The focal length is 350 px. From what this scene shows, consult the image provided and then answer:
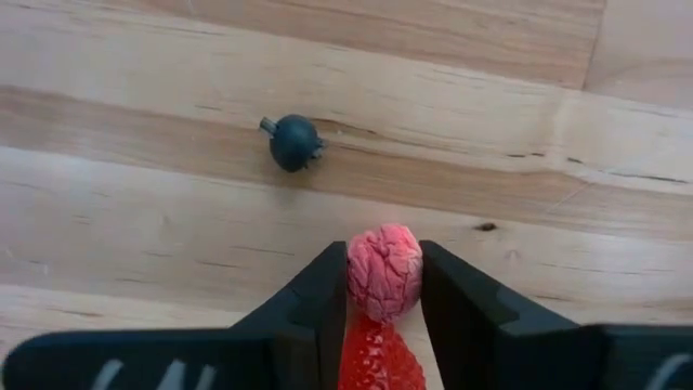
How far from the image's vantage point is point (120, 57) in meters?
0.102

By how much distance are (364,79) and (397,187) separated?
0.035 meters

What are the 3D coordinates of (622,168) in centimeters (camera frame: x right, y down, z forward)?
(8.9, -1.0, 11.6)

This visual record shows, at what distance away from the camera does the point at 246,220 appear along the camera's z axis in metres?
0.112

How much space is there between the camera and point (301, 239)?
11.4cm

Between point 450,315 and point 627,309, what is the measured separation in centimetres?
9.2

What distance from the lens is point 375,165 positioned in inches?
4.39

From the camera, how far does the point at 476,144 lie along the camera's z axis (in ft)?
0.368

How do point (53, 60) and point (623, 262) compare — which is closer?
point (53, 60)

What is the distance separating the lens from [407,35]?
0.105m

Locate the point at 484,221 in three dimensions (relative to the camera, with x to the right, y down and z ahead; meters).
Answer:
(0.044, 0.008, 0.117)

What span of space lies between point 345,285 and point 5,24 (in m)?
0.120

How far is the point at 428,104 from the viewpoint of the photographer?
0.109 meters

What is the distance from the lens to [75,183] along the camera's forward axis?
10.7 centimetres
